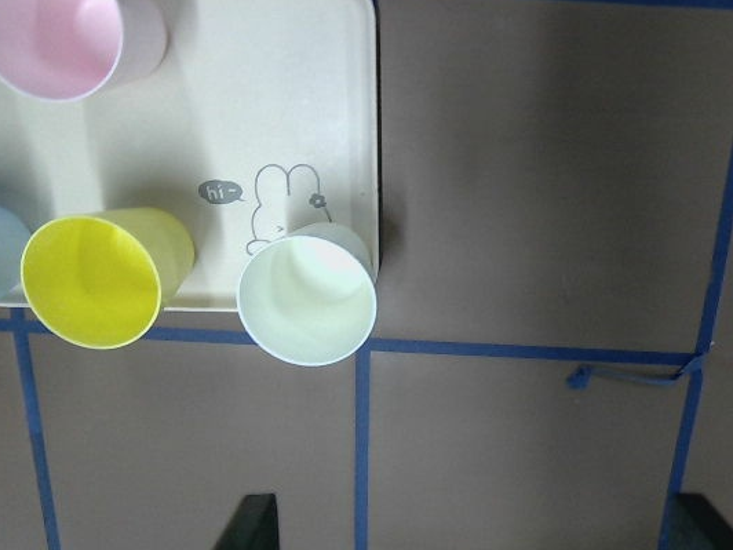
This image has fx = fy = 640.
In this image, the cup @ [307, 294] sits on the gripper's left.
In the pointing direction, the distance still to close between the jaws and the cup @ [307, 294] is 11 in.
